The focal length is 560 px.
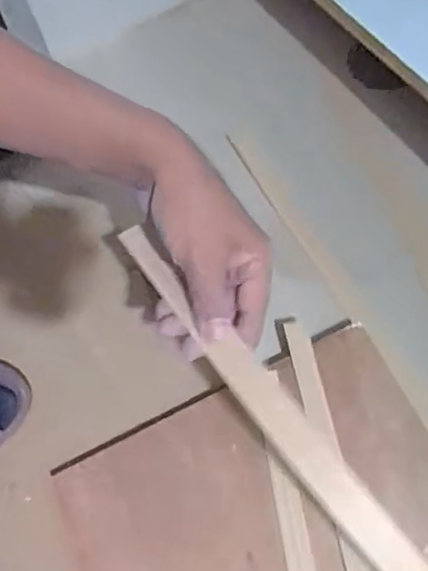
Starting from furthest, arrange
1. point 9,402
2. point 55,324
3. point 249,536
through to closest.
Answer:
1. point 55,324
2. point 9,402
3. point 249,536

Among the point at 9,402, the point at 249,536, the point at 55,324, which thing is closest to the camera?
the point at 249,536

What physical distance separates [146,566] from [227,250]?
0.30m

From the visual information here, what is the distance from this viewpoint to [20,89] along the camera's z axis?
34.8cm

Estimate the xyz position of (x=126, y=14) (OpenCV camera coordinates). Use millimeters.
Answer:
(-140, -444, 994)

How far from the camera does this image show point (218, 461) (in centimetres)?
51.1

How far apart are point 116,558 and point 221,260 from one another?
0.29m

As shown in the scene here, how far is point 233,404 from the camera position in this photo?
1.723ft

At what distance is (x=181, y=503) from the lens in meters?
0.50

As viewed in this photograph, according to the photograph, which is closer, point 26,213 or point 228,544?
point 228,544

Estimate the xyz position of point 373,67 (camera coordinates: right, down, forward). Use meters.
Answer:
(0.202, -0.266, 0.704)

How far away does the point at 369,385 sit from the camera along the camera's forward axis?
0.53 metres

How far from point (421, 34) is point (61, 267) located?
0.51 m

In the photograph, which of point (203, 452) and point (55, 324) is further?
point (55, 324)

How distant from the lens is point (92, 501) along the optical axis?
1.675 feet

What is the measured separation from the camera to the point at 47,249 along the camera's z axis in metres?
0.65

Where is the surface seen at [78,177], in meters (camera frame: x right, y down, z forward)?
(-0.159, -0.124, 0.703)

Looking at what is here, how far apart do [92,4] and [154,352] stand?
0.66m

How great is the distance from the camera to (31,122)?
14.11 inches

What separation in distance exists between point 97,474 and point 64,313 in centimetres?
19.4

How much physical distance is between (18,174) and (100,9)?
44.0cm

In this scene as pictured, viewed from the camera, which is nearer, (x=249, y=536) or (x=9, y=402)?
(x=249, y=536)

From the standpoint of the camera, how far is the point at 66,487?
519mm
